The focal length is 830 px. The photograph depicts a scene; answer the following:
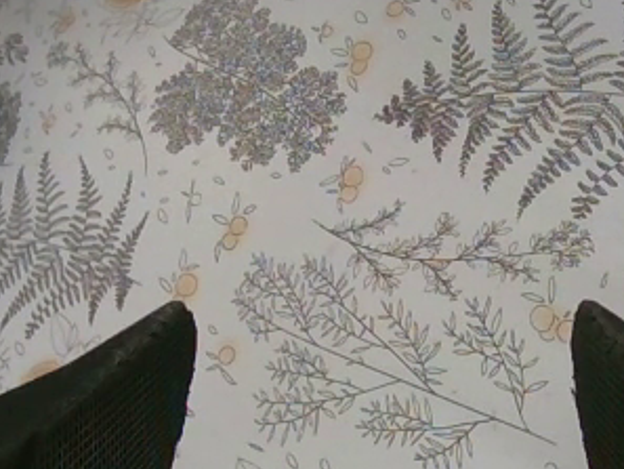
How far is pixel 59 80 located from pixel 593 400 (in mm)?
418

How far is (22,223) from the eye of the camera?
18.25 inches

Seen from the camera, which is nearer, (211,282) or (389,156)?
(389,156)

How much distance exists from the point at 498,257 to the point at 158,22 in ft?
0.807

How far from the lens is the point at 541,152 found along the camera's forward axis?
30.5 cm

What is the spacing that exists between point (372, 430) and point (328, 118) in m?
0.137

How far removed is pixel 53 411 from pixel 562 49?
0.266 metres

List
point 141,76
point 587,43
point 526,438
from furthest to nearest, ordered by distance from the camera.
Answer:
point 141,76
point 587,43
point 526,438

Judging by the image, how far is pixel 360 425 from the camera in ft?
1.033

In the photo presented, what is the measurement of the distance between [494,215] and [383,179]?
0.176ft

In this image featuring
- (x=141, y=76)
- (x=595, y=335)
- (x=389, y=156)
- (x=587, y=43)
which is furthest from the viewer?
(x=141, y=76)

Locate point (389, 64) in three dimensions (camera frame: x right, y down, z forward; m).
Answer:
(0.034, -0.074, 0.357)

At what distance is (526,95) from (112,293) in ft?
0.718

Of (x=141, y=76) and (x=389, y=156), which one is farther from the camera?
(x=141, y=76)

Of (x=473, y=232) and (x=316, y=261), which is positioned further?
(x=316, y=261)

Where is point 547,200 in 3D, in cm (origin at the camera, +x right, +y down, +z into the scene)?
(8.7, -1.2, 29.8)

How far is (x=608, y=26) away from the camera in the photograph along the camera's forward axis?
0.997 ft

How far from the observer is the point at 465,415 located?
0.292 metres

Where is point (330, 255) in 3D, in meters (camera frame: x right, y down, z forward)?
(0.008, 0.009, 0.345)

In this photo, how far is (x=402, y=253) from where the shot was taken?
326 mm

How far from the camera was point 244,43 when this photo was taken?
41.0 cm

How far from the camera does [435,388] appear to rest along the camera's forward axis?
0.991 feet

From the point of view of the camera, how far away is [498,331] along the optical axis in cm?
29.4
